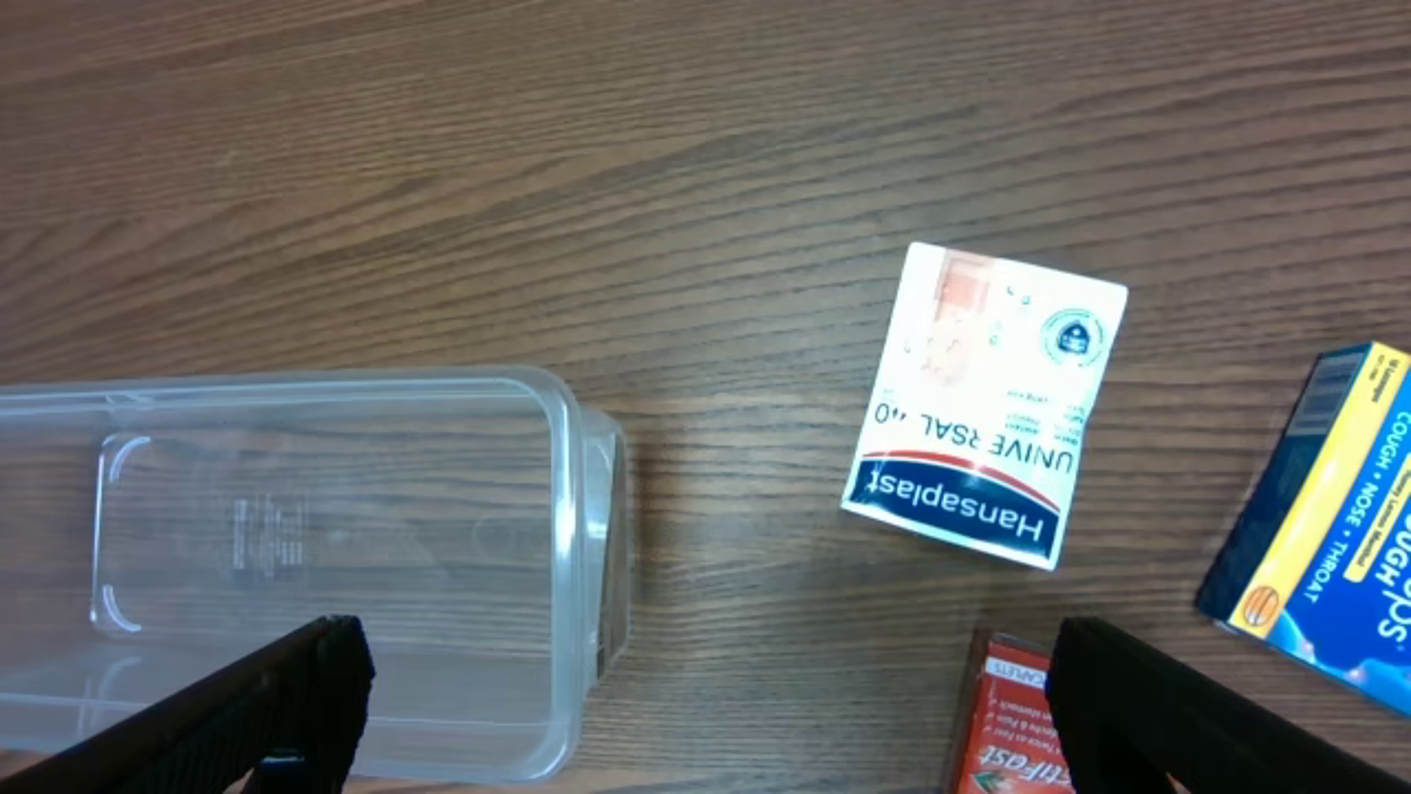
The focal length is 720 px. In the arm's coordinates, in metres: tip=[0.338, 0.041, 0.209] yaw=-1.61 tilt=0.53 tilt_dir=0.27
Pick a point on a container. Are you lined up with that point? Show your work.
Container: at (237, 506)
Where the gripper would land: (790, 512)
Error right in the picture ≈ -0.283 m
Error up in the picture ≈ -0.004 m
Picture right, in the arm's axes = (cos(yaw), sin(yaw)) = (cos(-1.61), sin(-1.61)) = (-0.039, -0.999)
Picture up, in the arm's axes = (-sin(yaw), cos(yaw)) = (0.999, -0.039)
Move = error right × picture right + error up × picture up = -0.283 × (-0.039, -0.999) + (-0.004) × (0.999, -0.039) = (0.007, 0.283) m
Target = tip + move = (0.338, 0.041) + (0.007, 0.283) = (0.345, 0.324) m
Distance to move = √(0.007² + 0.283²) = 0.283 m
Lined up (within 0.02 m)? 0.283 ≥ 0.02, so no
